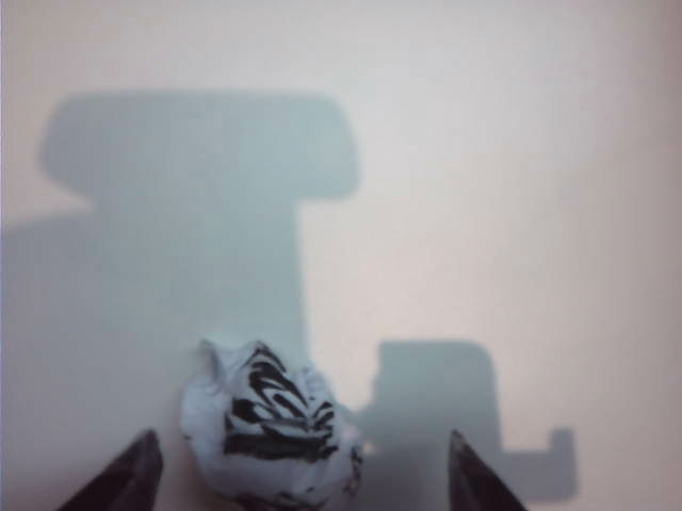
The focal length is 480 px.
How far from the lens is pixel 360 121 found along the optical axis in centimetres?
13.5

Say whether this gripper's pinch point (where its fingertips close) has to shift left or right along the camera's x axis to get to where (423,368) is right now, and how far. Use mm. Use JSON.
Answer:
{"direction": "right", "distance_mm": 29}

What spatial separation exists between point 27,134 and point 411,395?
0.420 feet

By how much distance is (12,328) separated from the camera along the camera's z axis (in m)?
0.133

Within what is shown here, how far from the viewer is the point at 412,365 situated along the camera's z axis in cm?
13.3

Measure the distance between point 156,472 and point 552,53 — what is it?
14.2 cm

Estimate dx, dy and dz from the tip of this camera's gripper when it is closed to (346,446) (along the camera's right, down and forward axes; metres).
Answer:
(0.008, 0.009, 0.026)

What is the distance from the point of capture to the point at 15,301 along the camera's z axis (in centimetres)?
13.3

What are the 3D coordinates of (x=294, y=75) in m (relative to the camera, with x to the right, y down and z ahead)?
(-0.015, -0.051, 0.135)

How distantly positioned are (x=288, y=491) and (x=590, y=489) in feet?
0.275

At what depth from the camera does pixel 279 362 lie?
0.427ft

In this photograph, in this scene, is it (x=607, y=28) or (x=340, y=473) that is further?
(x=607, y=28)

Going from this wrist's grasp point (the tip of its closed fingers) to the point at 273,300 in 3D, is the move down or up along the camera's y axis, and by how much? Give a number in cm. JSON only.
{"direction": "up", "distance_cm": 2.6}

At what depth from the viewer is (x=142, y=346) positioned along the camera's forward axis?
13.3 cm

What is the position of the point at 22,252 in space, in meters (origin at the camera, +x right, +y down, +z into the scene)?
(-0.090, -0.001, 0.133)

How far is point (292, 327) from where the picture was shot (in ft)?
0.437

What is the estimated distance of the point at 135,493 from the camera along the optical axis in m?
0.084

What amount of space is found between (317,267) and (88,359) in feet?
0.219

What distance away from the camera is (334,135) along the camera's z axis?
0.135m

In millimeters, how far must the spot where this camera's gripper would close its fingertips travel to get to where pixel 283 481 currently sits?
20

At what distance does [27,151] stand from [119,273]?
42 mm

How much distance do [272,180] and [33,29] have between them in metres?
0.079

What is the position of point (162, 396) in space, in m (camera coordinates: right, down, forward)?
(-0.051, 0.038, 0.132)
